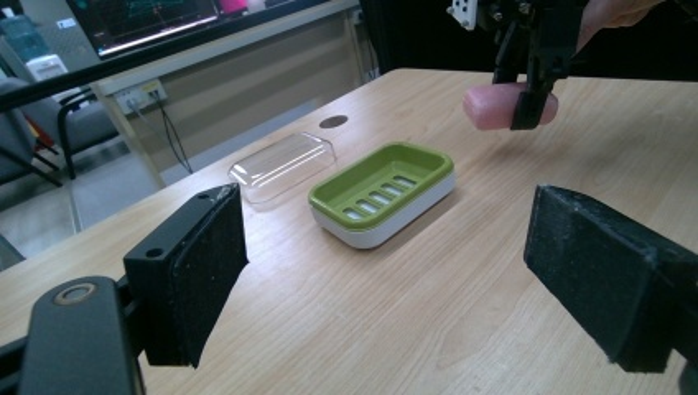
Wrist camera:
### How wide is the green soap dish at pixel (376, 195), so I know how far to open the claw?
13.5 centimeters.

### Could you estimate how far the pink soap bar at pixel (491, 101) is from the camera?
33.4 centimeters.

